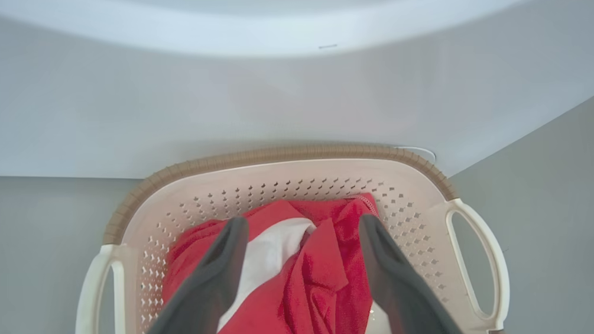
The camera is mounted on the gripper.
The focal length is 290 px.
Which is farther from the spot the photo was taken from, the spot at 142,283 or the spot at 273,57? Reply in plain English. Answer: The spot at 142,283, it's more distant.
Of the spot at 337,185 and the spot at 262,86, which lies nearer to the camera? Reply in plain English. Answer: Should be the spot at 262,86.
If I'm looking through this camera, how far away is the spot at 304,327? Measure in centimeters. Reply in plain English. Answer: I'd say 20.4 cm.
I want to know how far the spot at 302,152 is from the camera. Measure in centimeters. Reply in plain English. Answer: Roughly 25.2 cm.
